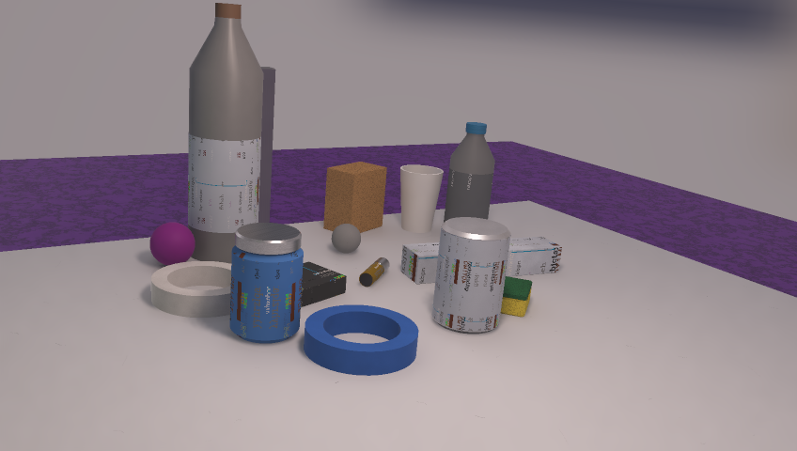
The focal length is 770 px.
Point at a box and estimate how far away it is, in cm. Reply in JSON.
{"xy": [354, 195], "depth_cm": 110.0}
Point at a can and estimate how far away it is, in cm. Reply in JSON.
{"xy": [470, 274], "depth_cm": 79.4}
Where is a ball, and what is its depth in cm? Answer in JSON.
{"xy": [346, 238], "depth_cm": 101.6}
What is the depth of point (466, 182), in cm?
111.8
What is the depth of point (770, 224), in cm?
494.9
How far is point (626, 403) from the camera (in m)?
0.70
